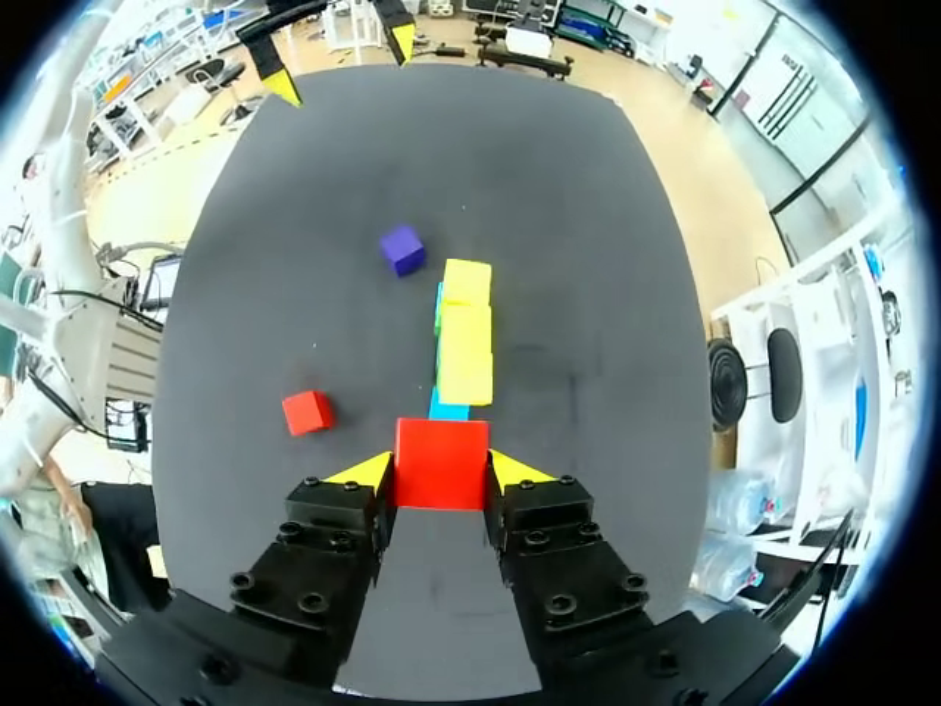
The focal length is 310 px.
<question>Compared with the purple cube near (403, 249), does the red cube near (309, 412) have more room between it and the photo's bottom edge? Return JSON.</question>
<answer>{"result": "no"}</answer>
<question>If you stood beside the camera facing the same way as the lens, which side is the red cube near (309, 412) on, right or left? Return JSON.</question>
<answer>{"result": "left"}</answer>
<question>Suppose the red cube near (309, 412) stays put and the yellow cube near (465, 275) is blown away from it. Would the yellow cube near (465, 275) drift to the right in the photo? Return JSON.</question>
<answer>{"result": "yes"}</answer>
